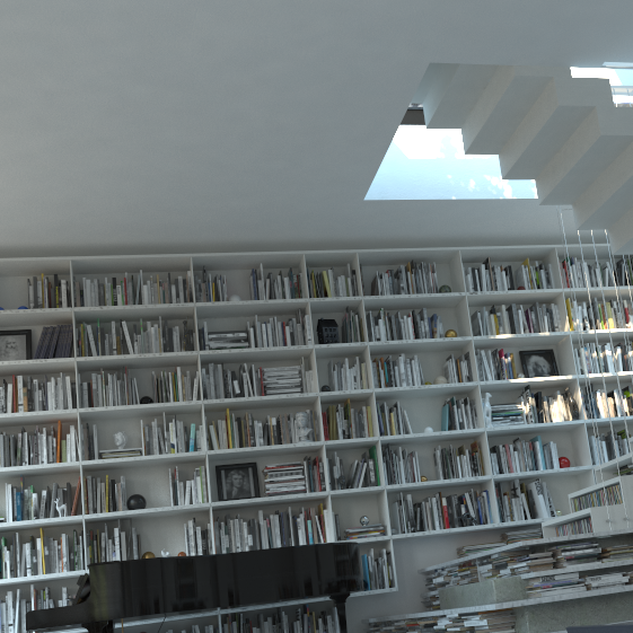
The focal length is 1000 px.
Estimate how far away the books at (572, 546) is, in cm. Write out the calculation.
Opposite edges: (551, 548), (600, 549)
Physical span ≈ 27.8 cm
Span in the image = √((600 − 551)² + (549 − 548)²) = 49 px
Distance = focal length × physical span ÷ span in the image = 1000 × 27.8 ÷ 49 = 567.3 cm
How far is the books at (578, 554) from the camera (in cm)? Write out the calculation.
Opposite edges: (556, 556), (600, 552)
Physical span ≈ 25.2 cm
Span in the image = √((600 − 556)² + (556 − 552)²) = 44 px
Distance = focal length × physical span ÷ span in the image = 1000 × 25.2 ÷ 44 = 572.7 cm
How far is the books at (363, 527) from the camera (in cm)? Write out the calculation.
Opposite edges: (346, 528), (384, 527)
Physical span ≈ 28.3 cm
Span in the image = √((384 − 346)² + (528 − 527)²) = 38 px
Distance = focal length × physical span ÷ span in the image = 1000 × 28.3 ÷ 38 = 744.7 cm
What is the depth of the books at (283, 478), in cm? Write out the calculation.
Opposite edges: (266, 479), (304, 477)
Physical span ≈ 27.5 cm
Span in the image = √((304 − 266)² + (479 − 477)²) = 38 px
Distance = focal length × physical span ÷ span in the image = 1000 × 27.5 ÷ 38 = 723.7 cm
